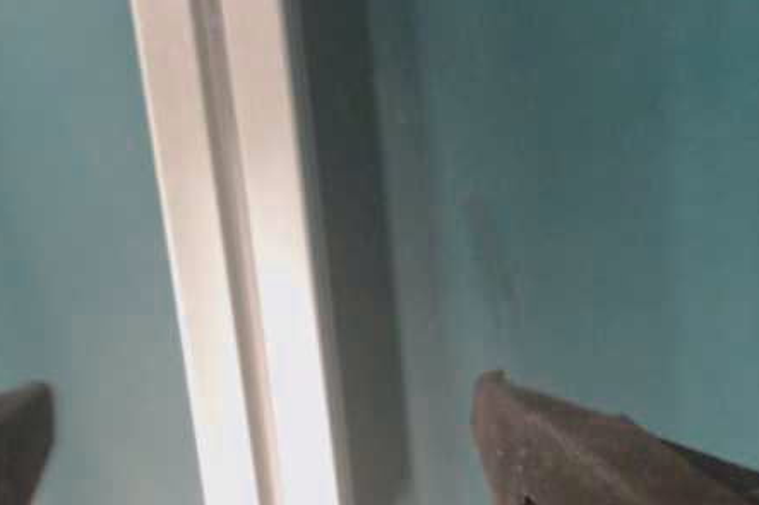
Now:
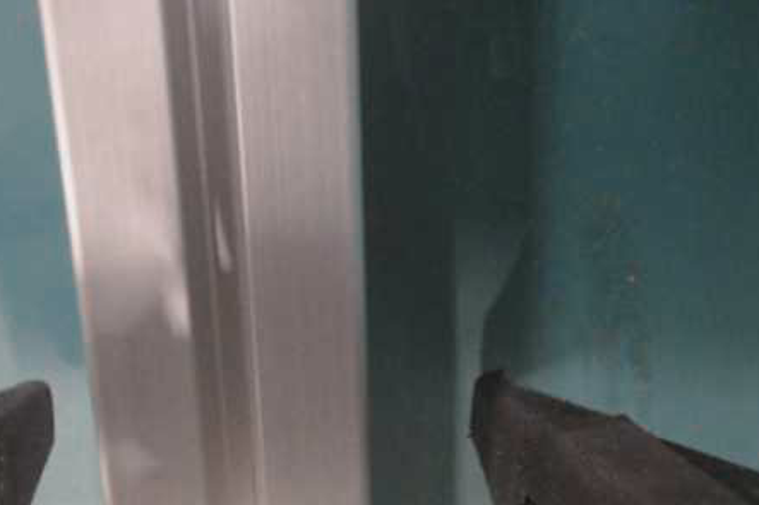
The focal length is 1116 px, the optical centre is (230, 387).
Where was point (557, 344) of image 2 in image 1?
[445, 285]
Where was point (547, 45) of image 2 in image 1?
[419, 108]
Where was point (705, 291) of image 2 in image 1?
[529, 247]
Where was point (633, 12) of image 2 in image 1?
[465, 87]
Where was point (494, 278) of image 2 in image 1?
[403, 246]
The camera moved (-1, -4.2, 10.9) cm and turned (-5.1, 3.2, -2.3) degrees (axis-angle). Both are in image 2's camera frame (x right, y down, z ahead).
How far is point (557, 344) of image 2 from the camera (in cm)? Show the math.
In image 1: (445, 285)
Lens distortion: small
Without the rotation = (445, 285) rotated by (5.1, -3.2, 2.3) degrees = (389, 193)
Parallax in x = 389 − 557 = -168 px
Pixels from centre = 389 − 230 = 159 px
Depth = (focal length × move right − pixels from centre × move ahead) ÷ parallax = (1116 × (-1) − 159 × 10.9) ÷ (-168) = (-1116 − 1733.1) ÷ (-168) = -2849.1 ÷ (-168) = 17.0 cm
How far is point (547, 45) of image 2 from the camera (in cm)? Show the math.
In image 1: (419, 108)
Lens distortion: small
Without the rotation = (419, 108) rotated by (5.1, -3.2, 2.3) degrees = (373, 9)
Parallax in x = 373 − 547 = -174 px
Pixels from centre = 373 − 230 = 143 px
Depth = (focal length × move right − pixels from centre × move ahead) ÷ parallax = (1116 × (-1) − 143 × 10.9) ÷ (-174) = (-1116 − 1558.7) ÷ (-174) = -2674.7 ÷ (-174) = 15.4 cm
